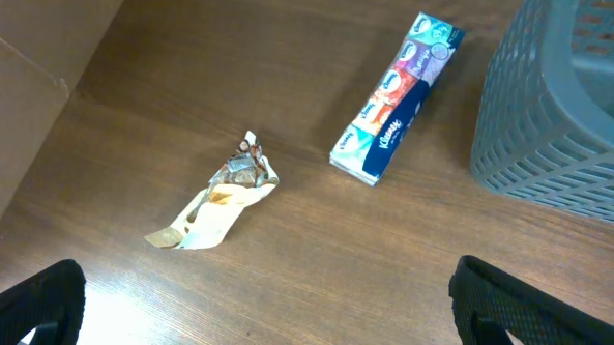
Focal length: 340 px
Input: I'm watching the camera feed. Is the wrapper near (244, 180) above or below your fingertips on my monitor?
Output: Above.
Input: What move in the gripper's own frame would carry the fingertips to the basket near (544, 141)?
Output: Right 21.0 centimetres; down 3.2 centimetres; forward 17.7 centimetres.
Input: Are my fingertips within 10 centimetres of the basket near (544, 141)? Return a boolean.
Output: False
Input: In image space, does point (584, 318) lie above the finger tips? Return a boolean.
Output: False.
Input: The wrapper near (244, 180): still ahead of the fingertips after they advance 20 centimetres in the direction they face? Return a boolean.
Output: True
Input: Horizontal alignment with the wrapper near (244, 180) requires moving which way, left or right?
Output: Left.
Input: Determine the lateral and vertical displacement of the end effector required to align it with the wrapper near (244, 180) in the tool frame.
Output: Left 5.2 centimetres; down 15.2 centimetres.
